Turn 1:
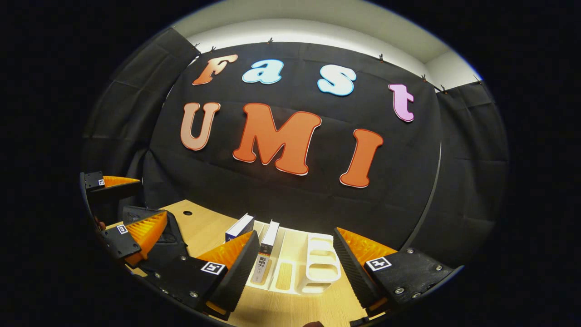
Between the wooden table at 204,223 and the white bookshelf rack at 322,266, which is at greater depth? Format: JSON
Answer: {"value": "wooden table"}
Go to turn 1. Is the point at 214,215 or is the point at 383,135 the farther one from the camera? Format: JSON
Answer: {"value": "point at 214,215"}
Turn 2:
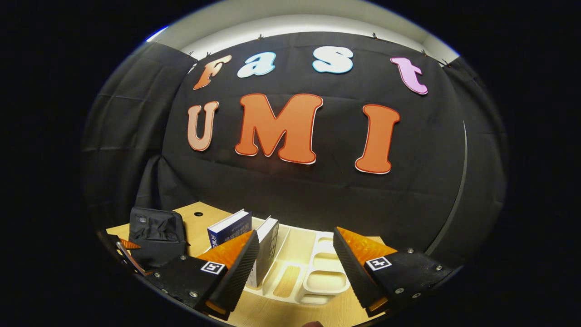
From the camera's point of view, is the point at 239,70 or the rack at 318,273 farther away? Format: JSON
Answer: {"value": "point at 239,70"}
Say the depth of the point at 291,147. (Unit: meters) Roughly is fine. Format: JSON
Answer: {"value_m": 0.54}
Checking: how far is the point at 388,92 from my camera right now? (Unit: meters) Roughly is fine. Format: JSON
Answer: {"value_m": 0.41}
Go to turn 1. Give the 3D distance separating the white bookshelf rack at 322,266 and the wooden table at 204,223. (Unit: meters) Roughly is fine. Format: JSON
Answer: {"value_m": 0.60}
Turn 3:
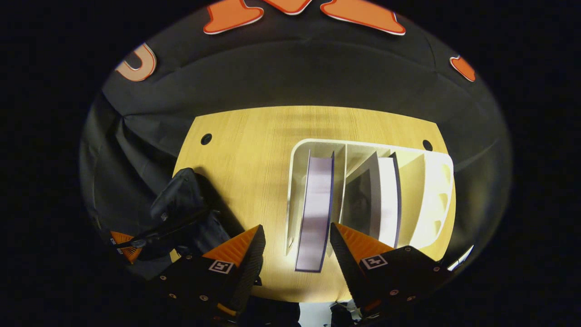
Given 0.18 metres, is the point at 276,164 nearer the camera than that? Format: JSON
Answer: {"value": false}
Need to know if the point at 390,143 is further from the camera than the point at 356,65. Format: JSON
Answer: {"value": true}
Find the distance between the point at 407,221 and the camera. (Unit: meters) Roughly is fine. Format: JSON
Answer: {"value_m": 0.21}
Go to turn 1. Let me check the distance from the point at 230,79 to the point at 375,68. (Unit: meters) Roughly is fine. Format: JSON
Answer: {"value_m": 0.82}
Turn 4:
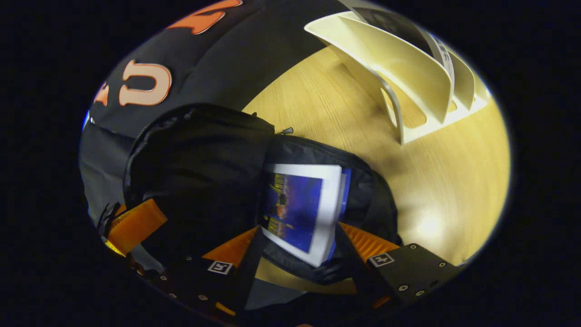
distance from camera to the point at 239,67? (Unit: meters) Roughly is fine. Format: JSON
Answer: {"value_m": 0.37}
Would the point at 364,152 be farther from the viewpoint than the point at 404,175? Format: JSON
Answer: {"value": true}
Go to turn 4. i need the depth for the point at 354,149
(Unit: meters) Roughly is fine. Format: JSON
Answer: {"value_m": 0.24}
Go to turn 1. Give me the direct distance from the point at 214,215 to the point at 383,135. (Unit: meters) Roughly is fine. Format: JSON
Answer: {"value_m": 1.00}
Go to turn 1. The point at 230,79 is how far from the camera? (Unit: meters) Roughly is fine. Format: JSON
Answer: {"value_m": 0.60}
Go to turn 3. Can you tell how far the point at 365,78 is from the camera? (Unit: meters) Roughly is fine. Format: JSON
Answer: {"value_m": 0.27}
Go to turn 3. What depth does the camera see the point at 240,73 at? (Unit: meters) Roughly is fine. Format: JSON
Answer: {"value_m": 0.28}
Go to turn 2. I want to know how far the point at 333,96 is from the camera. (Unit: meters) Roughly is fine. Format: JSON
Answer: {"value_m": 0.47}
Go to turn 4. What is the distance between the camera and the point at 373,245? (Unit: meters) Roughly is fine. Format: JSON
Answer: {"value_m": 0.08}
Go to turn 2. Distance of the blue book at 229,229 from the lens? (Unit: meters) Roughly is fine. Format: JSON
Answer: {"value_m": 0.27}
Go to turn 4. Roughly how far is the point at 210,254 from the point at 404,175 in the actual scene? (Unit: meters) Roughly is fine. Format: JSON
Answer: {"value_m": 0.26}
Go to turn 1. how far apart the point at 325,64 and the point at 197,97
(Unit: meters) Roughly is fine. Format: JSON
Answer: {"value_m": 0.75}
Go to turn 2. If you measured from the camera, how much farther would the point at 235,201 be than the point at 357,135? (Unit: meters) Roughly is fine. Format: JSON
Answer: {"value_m": 0.22}
